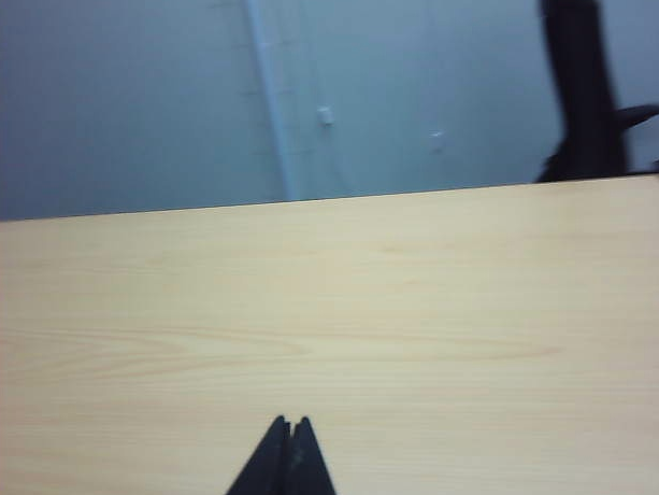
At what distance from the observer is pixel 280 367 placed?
395 millimetres

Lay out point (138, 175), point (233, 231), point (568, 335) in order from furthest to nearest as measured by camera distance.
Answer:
point (138, 175), point (233, 231), point (568, 335)

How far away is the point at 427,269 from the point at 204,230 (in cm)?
34.4

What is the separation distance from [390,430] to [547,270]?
251mm

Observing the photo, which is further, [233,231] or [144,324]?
[233,231]

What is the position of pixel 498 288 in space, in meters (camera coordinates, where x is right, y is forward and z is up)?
(0.158, 0.454, -0.039)

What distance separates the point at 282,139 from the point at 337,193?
309 mm

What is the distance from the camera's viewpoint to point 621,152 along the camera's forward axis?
131.4cm

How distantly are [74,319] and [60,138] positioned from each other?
189.4 centimetres

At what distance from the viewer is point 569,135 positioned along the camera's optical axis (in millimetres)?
1325

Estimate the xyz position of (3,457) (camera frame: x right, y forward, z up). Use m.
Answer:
(-0.231, 0.350, -0.149)

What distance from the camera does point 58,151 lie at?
84.23 inches

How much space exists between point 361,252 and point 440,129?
1.40 metres

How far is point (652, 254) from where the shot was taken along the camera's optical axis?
470 millimetres

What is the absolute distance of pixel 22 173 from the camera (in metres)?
2.22

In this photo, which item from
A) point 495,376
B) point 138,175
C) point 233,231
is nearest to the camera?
point 495,376

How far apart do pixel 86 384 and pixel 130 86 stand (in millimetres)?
1832

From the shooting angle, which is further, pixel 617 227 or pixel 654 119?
pixel 654 119

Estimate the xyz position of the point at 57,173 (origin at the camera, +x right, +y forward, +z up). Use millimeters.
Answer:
(-1194, 2187, 324)

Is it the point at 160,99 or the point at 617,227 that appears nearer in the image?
the point at 617,227

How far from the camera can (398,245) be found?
0.57m

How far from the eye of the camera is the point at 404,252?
0.55 metres

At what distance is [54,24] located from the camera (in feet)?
6.29
